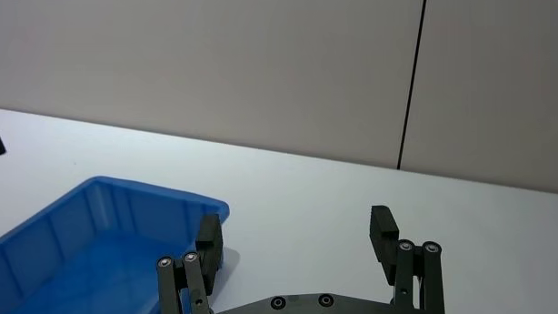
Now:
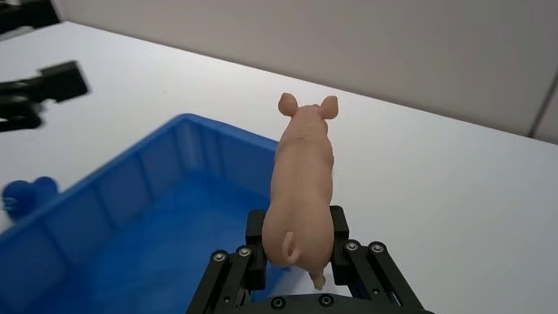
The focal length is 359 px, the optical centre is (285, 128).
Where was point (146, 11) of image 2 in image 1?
[55, 89]
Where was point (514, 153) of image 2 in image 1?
[386, 183]
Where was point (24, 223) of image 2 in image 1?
out of view
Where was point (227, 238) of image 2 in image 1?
[140, 286]
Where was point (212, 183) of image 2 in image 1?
[125, 240]
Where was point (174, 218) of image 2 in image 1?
[87, 277]
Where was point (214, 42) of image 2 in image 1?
[126, 114]
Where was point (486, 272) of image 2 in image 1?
[364, 278]
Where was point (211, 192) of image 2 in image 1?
[124, 248]
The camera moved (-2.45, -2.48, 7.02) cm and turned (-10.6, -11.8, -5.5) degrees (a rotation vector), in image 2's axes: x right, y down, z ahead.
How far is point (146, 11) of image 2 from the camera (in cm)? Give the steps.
In image 1: (55, 89)
Lens distortion: small
Without the rotation = (55, 89) rotated by (10.6, 11.8, 5.5) degrees = (149, 10)
Shift in x = 149 - 146 = 3 px, too small to triangulate
Depth by eye ≈ 68.3 cm
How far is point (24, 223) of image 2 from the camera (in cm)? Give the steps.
In image 1: out of view, so can't triangulate
Depth by eye ≈ 26.1 cm
